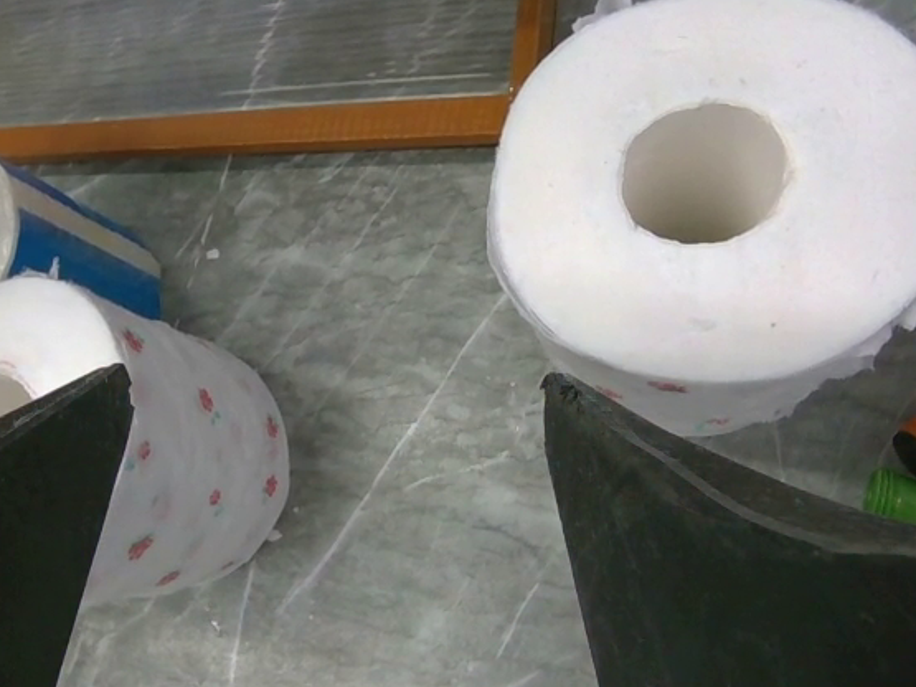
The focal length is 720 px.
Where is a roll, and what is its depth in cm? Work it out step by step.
Pixel: (731, 184)
Opposite edges: (611, 14), (848, 374)
Size in pixels = √((848 - 611)² + (374 - 14)²) = 431 px
True size ≈ 11.2 cm
Depth = focal length × true size / size in pixels = 720 × 11.2 / 431 = 18.7 cm
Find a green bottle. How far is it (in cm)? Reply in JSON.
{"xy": [901, 501], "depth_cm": 22.7}
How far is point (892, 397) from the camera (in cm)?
24.8
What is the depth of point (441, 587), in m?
0.28
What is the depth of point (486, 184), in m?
0.33
